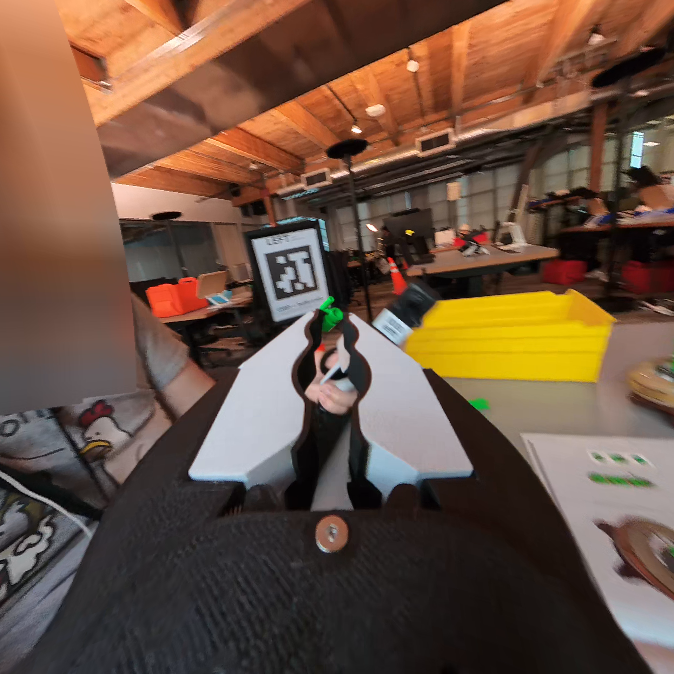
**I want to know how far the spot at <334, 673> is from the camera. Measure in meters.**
About 0.037 meters.

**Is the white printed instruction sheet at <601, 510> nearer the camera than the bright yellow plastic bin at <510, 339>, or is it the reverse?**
The white printed instruction sheet.

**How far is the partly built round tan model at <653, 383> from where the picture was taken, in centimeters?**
About 32.0 centimeters.

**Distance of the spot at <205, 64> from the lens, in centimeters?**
About 273.7 centimeters.

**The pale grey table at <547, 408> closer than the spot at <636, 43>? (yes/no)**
Yes.

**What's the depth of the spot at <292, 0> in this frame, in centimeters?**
About 233.2 centimeters.

